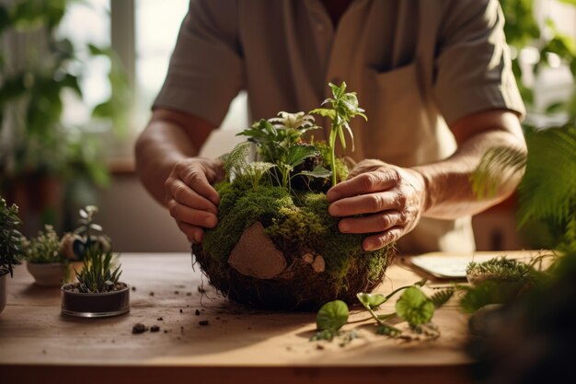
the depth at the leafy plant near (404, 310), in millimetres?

about 1109 millimetres

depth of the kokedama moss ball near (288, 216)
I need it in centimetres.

about 117.5 centimetres

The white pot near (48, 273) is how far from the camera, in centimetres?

about 137.4 centimetres

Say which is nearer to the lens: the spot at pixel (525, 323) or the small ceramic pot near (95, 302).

the spot at pixel (525, 323)

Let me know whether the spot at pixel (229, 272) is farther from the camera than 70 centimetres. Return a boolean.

true

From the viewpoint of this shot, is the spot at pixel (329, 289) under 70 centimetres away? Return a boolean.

false

